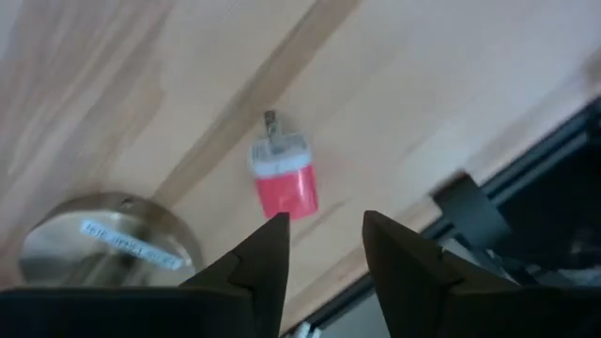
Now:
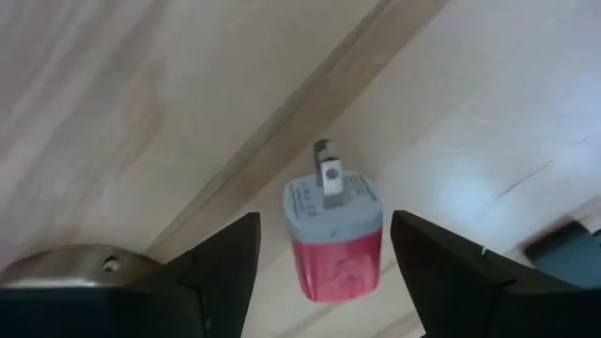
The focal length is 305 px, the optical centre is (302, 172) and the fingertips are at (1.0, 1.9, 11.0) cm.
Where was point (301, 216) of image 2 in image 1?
[257, 161]
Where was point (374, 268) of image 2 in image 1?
[310, 194]
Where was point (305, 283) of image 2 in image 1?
[264, 207]
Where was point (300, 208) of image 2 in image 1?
[256, 157]
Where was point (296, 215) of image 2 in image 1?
[253, 160]
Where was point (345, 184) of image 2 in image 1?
[287, 139]
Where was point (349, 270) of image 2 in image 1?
[292, 195]
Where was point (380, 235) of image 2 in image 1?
[311, 169]
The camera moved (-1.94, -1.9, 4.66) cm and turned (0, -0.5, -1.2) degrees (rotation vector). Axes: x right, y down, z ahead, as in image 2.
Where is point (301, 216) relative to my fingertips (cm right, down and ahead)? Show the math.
In image 1: (257, 161)
Lens distortion: small
Corrected for the turn = (257, 161) rotated by (0, 0.5, 1.2) degrees = (260, 160)
Shift in y = 160 - 216 = -56 px
Pixels from centre = 160 - 172 = -12 px
Depth = (focal length · move down - pixels from centre · move ahead) / shift = (305 · (-1.9) - (-12) · 4.66) / (-56) = (-579.5 - (-55.92)) / (-56) = -523.58 / (-56) = 9.3 cm
Right of the camera = (x - centre x) · depth / focal length = (301 - 302) · 9.3 / 305 = 0.0 cm
Down from the camera = (y - centre y) · depth / focal length = (216 - 172) · 9.3 / 305 = 1.3 cm
From the fingertips = (right, down, depth) - fingertips = (0.0, 1.3, 9.3) - (1.0, 1.9, 11.0) = (-1.0, -0.6, -1.7) cm
Between the fingers? maybe
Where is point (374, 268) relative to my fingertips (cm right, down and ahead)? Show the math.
In image 1: (310, 194)
Lens distortion: small
Corrected for the turn = (310, 194) rotated by (0, 0.5, 1.2) degrees = (312, 194)
Shift in y = 194 - 268 = -74 px
Pixels from centre = 194 - 172 = 22 px
Depth = (focal length · move down - pixels from centre · move ahead) / shift = (305 · (-1.9) - 22 · 4.66) / (-74) = (-579.5 - 102.52) / (-74) = -682.02 / (-74) = 9.2 cm
Right of the camera = (x - centre x) · depth / focal length = (374 - 302) · 9.2 / 305 = 2.2 cm
Down from the camera = (y - centre y) · depth / focal length = (268 - 172) · 9.2 / 305 = 2.9 cm
From the fingertips = (right, down, depth) - fingertips = (2.2, 2.9, 9.2) - (1.0, 1.9, 11.0) = (1.2, 1.0, -1.8) cm
Between the fingers? yes
